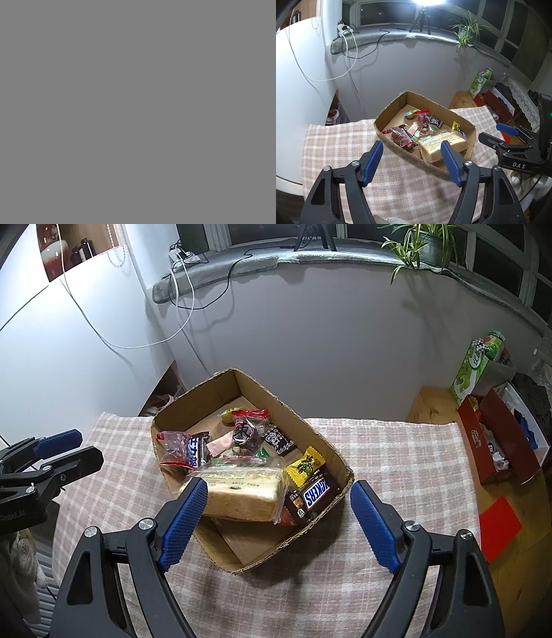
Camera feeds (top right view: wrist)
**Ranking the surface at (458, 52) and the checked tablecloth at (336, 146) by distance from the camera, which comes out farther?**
The surface at (458, 52)

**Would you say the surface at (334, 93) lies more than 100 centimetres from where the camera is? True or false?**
False

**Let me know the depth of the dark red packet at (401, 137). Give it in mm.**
About 241 millimetres

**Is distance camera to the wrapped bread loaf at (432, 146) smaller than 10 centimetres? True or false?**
False

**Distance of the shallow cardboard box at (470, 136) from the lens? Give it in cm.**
About 28.9 centimetres

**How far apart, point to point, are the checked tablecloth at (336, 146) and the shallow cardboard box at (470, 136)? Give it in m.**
About 0.414 metres

